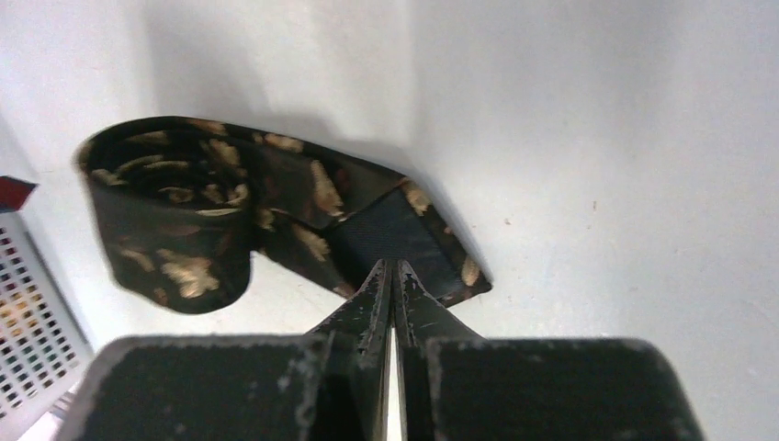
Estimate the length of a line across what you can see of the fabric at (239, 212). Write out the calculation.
True size ≈ 14.6 cm
Endpoints: (95, 217), (432, 207)
Size in the image = √((432 - 95)² + (217 - 207)²) = 337 px
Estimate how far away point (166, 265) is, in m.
0.176
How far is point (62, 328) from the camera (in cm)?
41.4
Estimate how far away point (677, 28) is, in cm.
10.6
